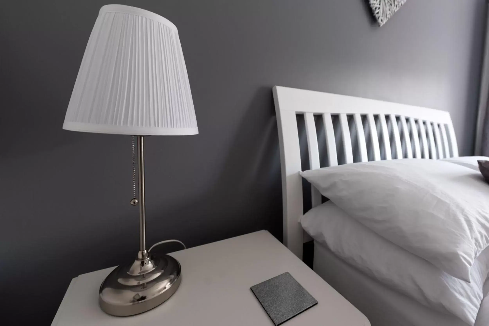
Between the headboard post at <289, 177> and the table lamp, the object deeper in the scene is the headboard post.
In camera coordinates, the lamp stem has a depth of fifty-five centimetres.
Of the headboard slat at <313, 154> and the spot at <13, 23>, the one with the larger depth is the headboard slat at <313, 154>.
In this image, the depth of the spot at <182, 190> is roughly seventy-seven centimetres.
